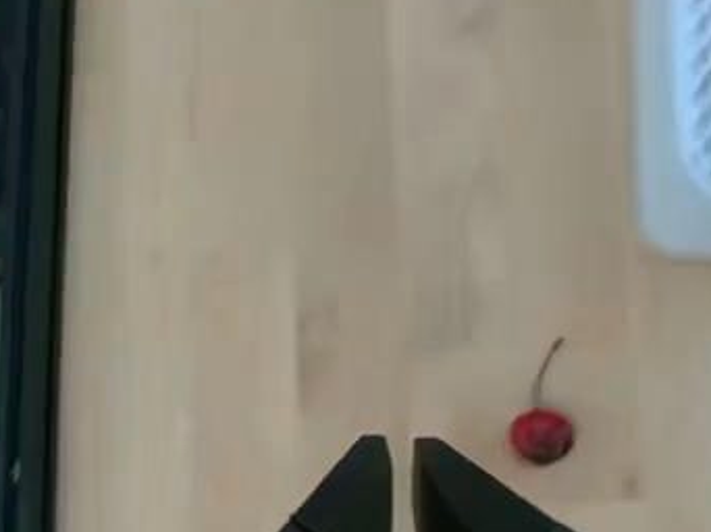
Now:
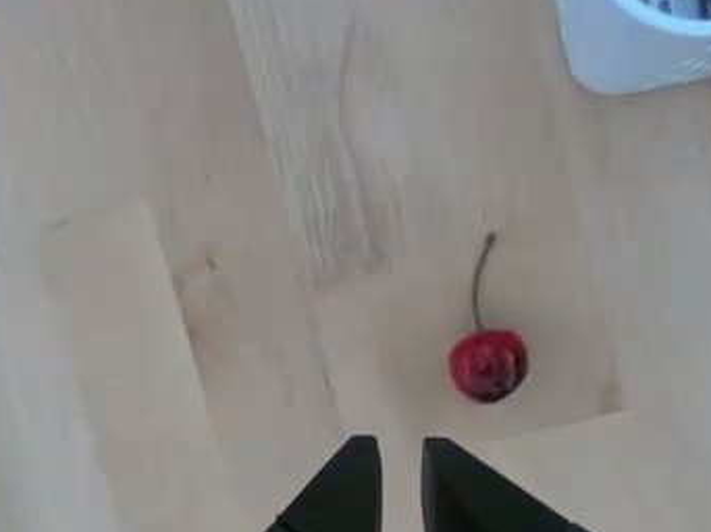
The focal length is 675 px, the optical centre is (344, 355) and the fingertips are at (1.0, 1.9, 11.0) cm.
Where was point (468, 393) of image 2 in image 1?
[522, 453]
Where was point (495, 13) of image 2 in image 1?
[589, 176]
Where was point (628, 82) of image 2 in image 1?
[685, 242]
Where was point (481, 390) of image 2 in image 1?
[533, 452]
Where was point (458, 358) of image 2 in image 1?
[517, 426]
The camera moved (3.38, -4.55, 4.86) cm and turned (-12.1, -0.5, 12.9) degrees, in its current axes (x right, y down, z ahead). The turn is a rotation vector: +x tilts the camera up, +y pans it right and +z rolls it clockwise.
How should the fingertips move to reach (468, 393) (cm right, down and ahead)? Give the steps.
Same point in image 1: (522, 453)
Lens distortion: small
Without the rotation = (522, 453) rotated by (12.1, 0.5, -12.9) degrees = (529, 268)
Disparity in y = 268 - 393 = -125 px
Pixels from centre = 268 - 355 = -87 px
Depth = (focal length * move down - pixels from centre * move ahead) / disparity = (675 * (-4.55) - (-87) * 4.86) / (-125) = (-3071.25 - (-422.82)) / (-125) = -2648.43 / (-125) = 21.2 cm
Right of the camera = (x - centre x) * depth / focal length = (468 - 344) * 21.2 / 675 = 3.9 cm
Down from the camera = (y - centre y) * depth / focal length = (393 - 355) * 21.2 / 675 = 1.2 cm
Offset = (right, down, depth) - fingertips = (3.9, 1.2, 21.2) - (1.0, 1.9, 11.0) = (2.9, -0.7, 10.2) cm
Between the fingers? no
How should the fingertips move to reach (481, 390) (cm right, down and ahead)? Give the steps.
Same point in image 1: (533, 452)
Lens distortion: small
Without the rotation = (533, 452) rotated by (12.1, 0.5, -12.9) degrees = (540, 265)
Disparity in y = 265 - 390 = -125 px
Pixels from centre = 265 - 355 = -90 px
Depth = (focal length * move down - pixels from centre * move ahead) / disparity = (675 * (-4.55) - (-90) * 4.86) / (-125) = (-3071.25 - (-437.4)) / (-125) = -2633.85 / (-125) = 21.1 cm
Right of the camera = (x - centre x) * depth / focal length = (481 - 344) * 21.1 / 675 = 4.3 cm
Down from the camera = (y - centre y) * depth / focal length = (390 - 355) * 21.1 / 675 = 1.1 cm
Offset = (right, down, depth) - fingertips = (4.3, 1.1, 21.1) - (1.0, 1.9, 11.0) = (3.3, -0.8, 10.1) cm
Between the fingers? no
